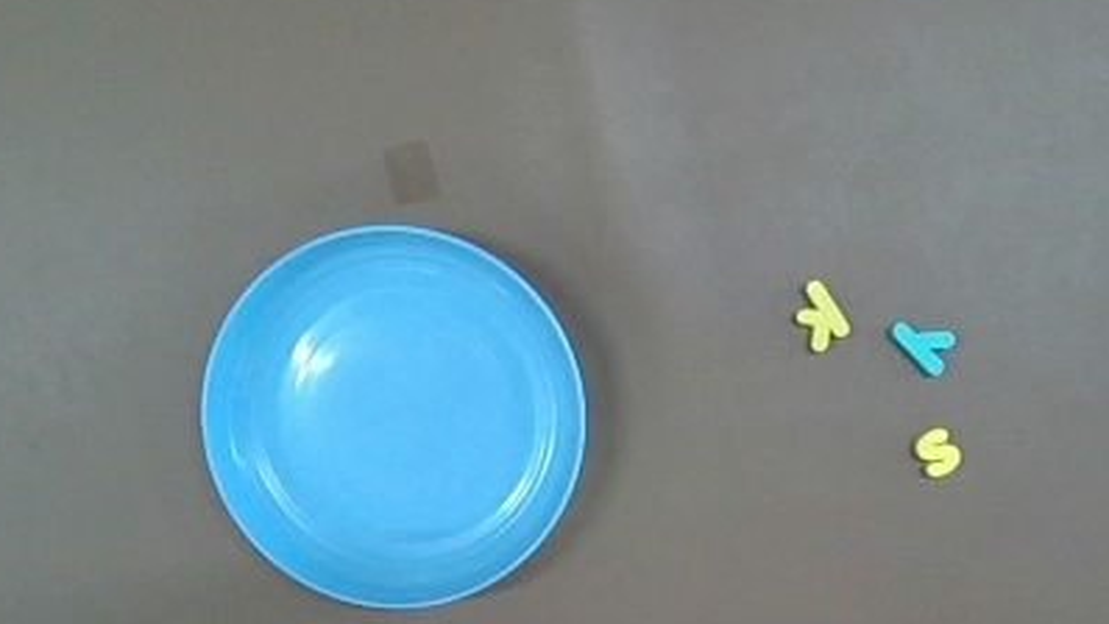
the blue plate depth (from camera) (inches) = 22.7
width of the blue plate (inches) = 7.8
